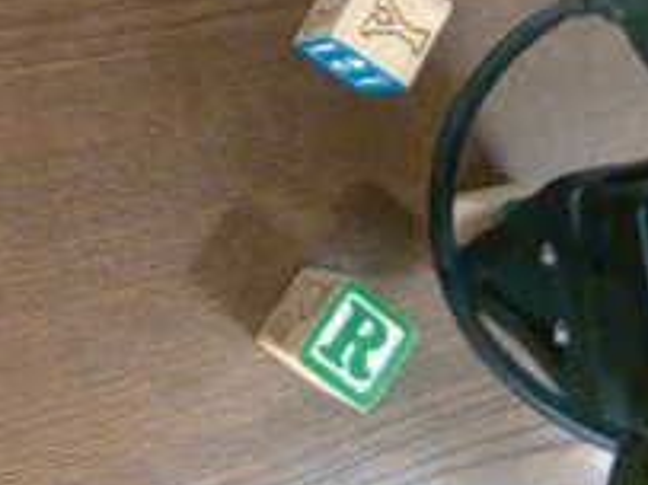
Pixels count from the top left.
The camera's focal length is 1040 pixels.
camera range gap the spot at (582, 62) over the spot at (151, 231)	6.1 cm
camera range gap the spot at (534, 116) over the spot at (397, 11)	6.0 cm
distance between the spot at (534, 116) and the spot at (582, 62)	2.7 cm
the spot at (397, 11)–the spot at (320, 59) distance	3.0 cm
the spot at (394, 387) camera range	36.2 cm
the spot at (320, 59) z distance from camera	33.3 cm
